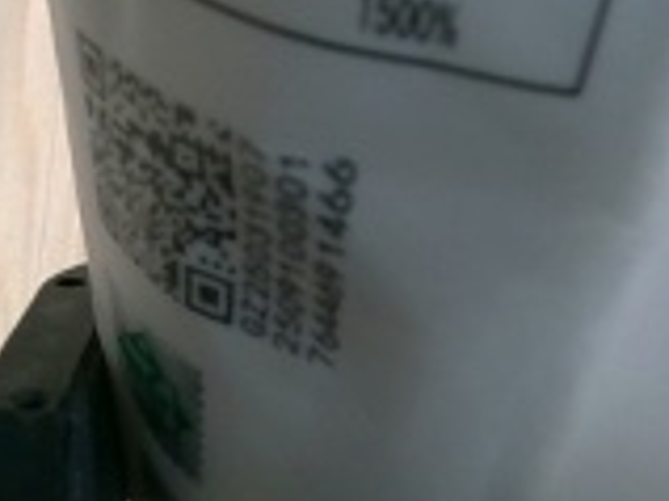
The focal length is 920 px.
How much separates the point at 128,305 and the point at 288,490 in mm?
19

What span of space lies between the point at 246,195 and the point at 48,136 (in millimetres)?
188

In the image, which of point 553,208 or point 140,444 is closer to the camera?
point 553,208

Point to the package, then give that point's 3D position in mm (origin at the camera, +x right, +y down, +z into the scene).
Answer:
[359,82], at (1, -9, 50)

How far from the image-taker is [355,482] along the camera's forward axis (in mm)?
67

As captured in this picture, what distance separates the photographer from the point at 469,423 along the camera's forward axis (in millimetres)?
62

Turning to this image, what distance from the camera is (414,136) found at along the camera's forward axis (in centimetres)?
5.1

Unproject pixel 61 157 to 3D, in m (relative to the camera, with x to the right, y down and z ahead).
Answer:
(-0.072, -0.024, 0.237)

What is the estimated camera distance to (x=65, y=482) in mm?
74

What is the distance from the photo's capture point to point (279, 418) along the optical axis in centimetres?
6.6

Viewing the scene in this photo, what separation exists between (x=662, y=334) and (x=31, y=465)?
0.049m

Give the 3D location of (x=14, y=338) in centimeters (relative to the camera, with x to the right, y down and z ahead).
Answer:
(-3.0, 0.8, 8.4)

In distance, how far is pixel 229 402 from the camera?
0.068 meters

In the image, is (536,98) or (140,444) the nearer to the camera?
(536,98)

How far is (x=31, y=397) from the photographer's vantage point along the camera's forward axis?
75mm

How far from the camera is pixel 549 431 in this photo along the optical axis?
6.2 cm

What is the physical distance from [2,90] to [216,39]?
178 mm
